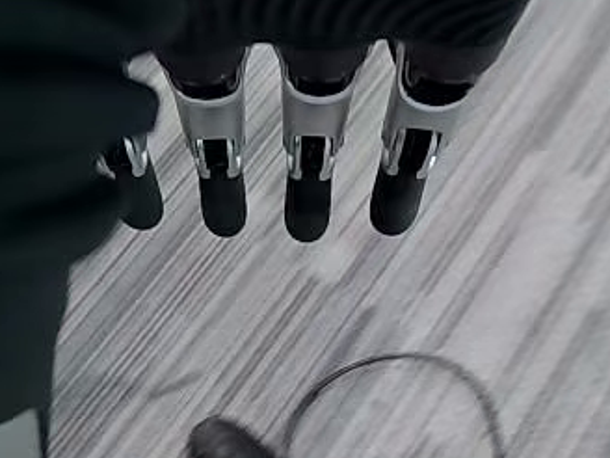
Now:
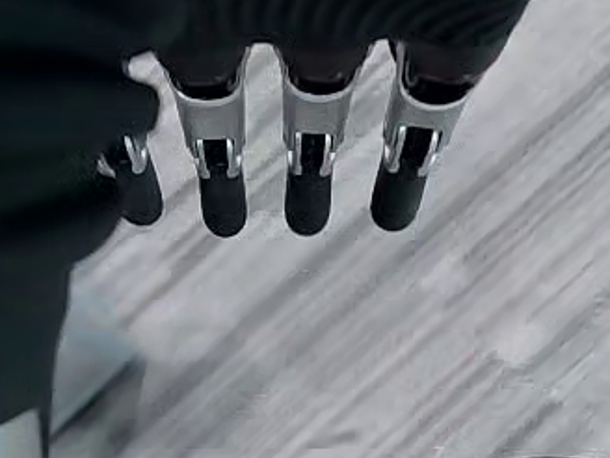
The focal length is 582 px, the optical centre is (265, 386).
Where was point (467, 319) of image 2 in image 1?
[281, 245]
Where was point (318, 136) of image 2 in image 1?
on the gripper
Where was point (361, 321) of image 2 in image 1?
[182, 262]
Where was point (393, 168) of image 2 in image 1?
on the gripper
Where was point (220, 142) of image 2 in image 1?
on the gripper
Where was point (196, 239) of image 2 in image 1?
out of view
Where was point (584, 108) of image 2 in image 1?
hidden
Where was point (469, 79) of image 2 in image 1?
on the gripper
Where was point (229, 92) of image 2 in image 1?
on the gripper
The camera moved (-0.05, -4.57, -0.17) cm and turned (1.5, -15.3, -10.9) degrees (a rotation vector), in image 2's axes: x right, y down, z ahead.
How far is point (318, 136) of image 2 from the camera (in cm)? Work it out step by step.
In image 1: it moves with the camera, so can't triangulate
Depth by eye ≈ 16.2 cm
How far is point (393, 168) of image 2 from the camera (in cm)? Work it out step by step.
In image 1: it moves with the camera, so can't triangulate
Depth by eye ≈ 14.9 cm
